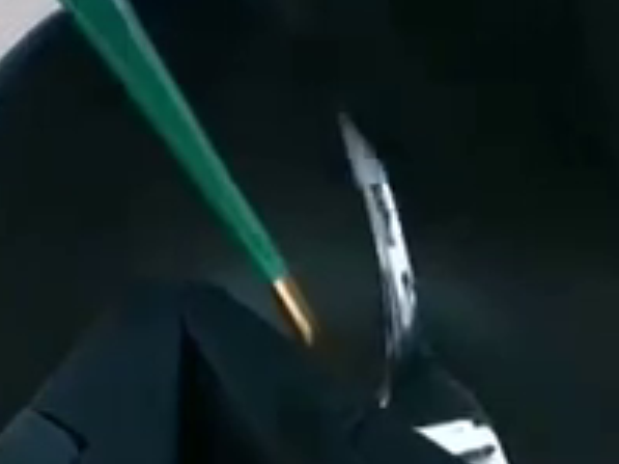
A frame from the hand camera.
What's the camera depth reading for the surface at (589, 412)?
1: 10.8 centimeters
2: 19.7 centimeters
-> 2
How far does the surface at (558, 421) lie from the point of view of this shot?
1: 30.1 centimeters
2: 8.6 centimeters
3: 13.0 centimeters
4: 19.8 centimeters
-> 4
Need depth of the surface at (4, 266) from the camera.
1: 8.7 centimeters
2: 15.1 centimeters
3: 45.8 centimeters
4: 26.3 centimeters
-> 2
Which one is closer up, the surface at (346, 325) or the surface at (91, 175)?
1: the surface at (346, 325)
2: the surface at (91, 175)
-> 2
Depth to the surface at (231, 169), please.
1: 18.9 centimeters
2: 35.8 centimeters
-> 1
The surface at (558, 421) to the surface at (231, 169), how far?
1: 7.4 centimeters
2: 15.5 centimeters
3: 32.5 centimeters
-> 1
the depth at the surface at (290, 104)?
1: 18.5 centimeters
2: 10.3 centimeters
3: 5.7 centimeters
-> 1
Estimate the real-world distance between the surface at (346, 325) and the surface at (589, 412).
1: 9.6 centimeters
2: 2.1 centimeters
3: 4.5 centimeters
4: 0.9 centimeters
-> 3
